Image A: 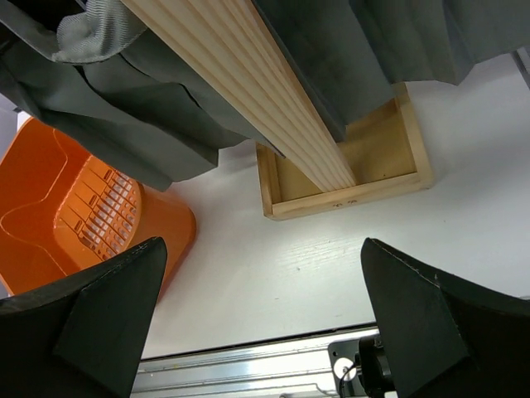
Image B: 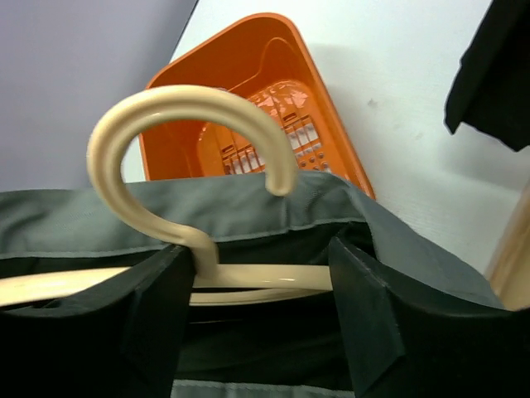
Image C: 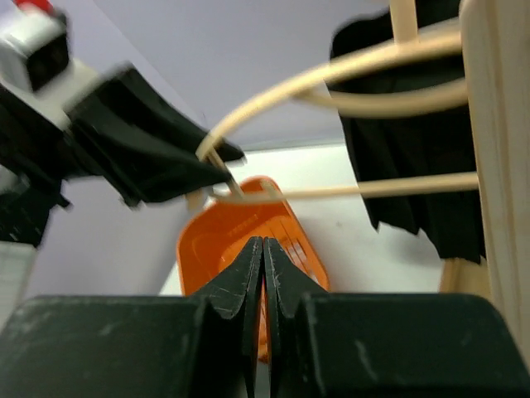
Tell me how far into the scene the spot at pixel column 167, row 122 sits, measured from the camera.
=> About 265 mm.
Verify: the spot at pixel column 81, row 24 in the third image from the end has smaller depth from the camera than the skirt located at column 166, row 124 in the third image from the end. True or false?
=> True.
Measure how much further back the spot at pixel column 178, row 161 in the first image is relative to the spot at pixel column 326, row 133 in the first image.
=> About 64 mm.
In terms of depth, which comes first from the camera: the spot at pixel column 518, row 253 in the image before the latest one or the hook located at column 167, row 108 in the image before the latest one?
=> The hook located at column 167, row 108 in the image before the latest one.
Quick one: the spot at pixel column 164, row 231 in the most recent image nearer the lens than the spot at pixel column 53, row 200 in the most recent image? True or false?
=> False.
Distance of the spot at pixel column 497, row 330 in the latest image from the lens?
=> About 31 mm.
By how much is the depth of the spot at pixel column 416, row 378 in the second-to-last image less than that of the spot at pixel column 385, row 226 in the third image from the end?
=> 401 mm.
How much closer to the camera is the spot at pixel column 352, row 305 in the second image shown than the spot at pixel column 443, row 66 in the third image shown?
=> 170 mm.
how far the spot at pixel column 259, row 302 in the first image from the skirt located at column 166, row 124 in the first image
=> About 325 mm.
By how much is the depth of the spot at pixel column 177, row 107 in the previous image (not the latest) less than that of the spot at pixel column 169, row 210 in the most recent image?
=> 939 mm.
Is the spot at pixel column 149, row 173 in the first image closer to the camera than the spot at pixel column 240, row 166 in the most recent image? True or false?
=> True.
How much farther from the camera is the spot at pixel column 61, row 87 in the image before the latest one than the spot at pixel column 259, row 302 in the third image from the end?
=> 103 mm.
